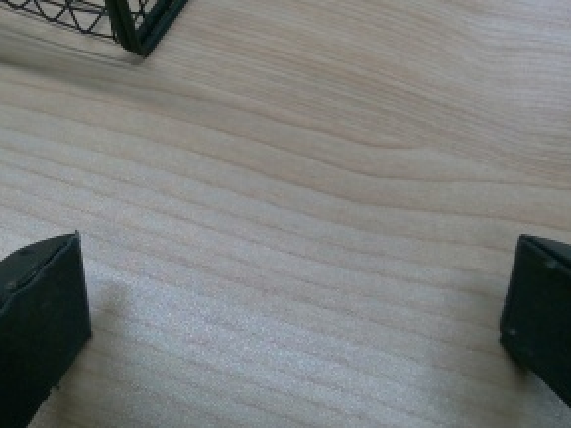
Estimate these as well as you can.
The spot at (213, 207) lies at roughly 0.11 metres from the camera.
From the camera's viewpoint, the farther of the spot at (0, 195) and the spot at (449, 10) is the spot at (449, 10).
In the depth comparison of the spot at (149, 203) and the spot at (215, 68), the closer one is the spot at (149, 203).
The camera's distance to the spot at (149, 417) comes out to 0.09 metres.
